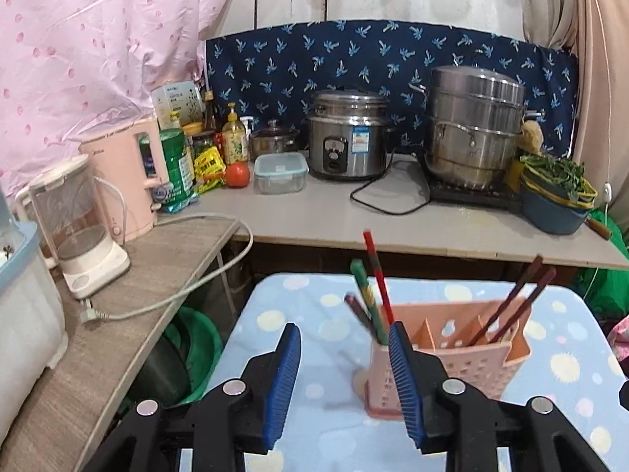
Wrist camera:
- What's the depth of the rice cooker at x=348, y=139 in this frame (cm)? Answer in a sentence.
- Seen from the camera, the rice cooker at x=348, y=139 lies at a depth of 79.1 cm.
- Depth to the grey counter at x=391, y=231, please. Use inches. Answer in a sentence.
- The grey counter at x=391, y=231 appears at a camera distance of 25.7 in.
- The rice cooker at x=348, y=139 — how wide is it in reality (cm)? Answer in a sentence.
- In reality, the rice cooker at x=348, y=139 is 23.3 cm wide.
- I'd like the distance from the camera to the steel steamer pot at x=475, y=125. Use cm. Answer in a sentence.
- The steel steamer pot at x=475, y=125 has a depth from the camera of 65.4 cm.
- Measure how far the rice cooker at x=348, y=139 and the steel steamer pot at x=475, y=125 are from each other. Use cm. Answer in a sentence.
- Measured in 3D, the distance from the rice cooker at x=348, y=139 to the steel steamer pot at x=475, y=125 is 34.5 cm.
